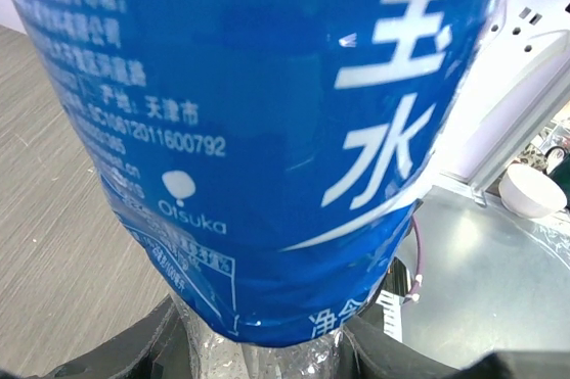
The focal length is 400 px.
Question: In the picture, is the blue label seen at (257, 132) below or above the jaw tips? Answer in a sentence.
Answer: In the picture, the blue label seen at (257, 132) is above the jaw tips.

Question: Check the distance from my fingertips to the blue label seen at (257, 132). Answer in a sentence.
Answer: Measured at the fingertips, my distance to the blue label seen at (257, 132) is 4.2 inches.

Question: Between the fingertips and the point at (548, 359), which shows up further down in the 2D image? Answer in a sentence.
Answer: In the 2D image, the point at (548, 359) appears further down.

